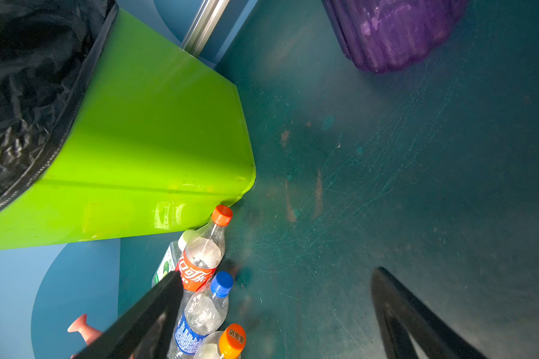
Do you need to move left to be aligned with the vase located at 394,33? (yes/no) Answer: No.
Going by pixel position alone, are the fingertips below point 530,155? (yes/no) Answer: Yes.
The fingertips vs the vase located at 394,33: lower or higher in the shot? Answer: Lower.
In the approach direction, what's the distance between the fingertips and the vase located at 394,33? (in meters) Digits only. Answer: 0.125
